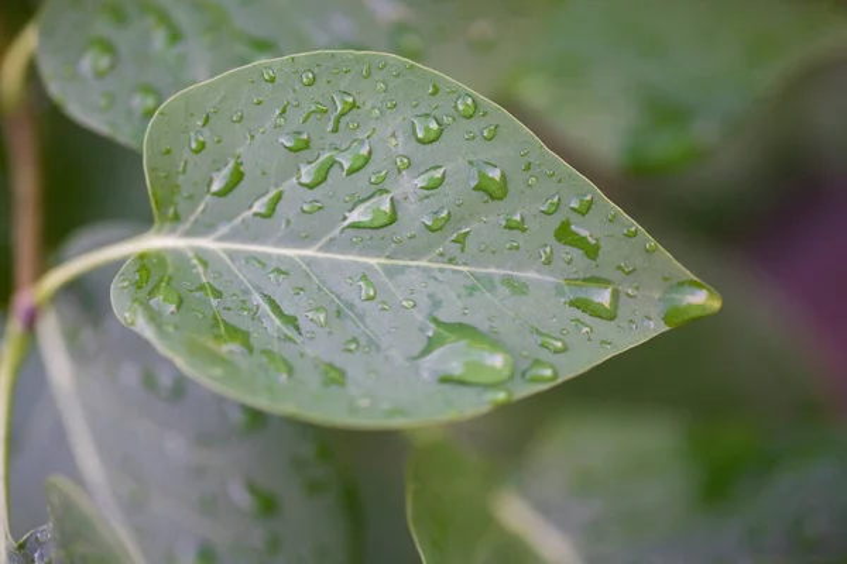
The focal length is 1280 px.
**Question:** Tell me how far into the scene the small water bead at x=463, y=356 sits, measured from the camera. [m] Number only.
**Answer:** 0.14

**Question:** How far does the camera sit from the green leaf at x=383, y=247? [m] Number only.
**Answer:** 0.15

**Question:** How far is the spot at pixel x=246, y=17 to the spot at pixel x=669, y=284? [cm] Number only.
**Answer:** 8

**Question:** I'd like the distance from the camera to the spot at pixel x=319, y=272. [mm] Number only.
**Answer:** 147

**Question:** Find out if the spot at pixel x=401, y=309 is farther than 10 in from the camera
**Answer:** No.

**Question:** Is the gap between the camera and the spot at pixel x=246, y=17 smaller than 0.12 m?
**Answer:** No.

